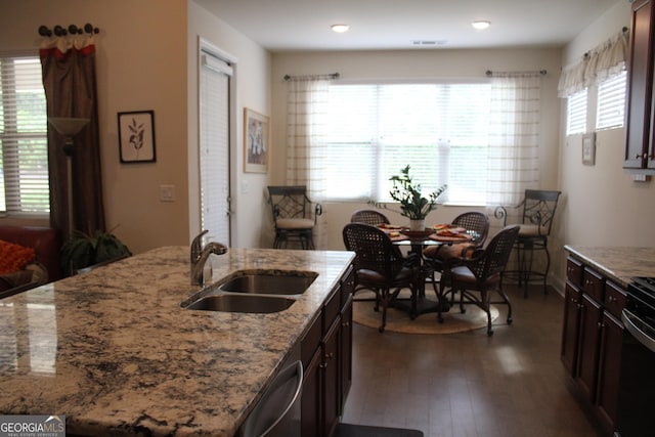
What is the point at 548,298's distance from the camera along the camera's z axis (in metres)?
5.09

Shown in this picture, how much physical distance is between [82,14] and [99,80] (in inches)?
21.0

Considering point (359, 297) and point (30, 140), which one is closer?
point (30, 140)

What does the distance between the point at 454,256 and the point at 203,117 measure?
2.51 meters

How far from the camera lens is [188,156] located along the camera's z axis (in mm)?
3891

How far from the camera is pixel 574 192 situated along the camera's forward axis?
16.7ft

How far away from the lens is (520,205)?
5.70 meters

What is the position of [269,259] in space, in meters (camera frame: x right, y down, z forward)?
(-0.29, 0.21, 2.47)

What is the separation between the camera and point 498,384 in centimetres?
306

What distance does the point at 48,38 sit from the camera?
3980mm

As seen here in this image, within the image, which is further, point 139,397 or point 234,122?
point 234,122

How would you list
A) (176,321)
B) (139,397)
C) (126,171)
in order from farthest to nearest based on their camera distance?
(126,171)
(176,321)
(139,397)

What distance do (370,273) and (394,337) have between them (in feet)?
1.86

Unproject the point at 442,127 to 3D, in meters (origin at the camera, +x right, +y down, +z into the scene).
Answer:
(1.39, -1.10, 5.89)

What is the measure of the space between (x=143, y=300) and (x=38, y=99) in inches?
136

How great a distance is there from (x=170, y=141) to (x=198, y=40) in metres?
0.88

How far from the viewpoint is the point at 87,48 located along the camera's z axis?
387cm

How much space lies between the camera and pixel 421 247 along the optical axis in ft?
14.3

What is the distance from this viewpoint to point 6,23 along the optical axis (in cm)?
412

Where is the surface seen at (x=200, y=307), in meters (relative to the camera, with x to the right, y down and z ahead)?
(-0.48, 0.33, 1.83)

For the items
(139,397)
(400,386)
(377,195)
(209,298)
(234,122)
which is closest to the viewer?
(139,397)

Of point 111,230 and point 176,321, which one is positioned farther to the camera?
point 111,230

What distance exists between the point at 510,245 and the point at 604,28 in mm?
2123
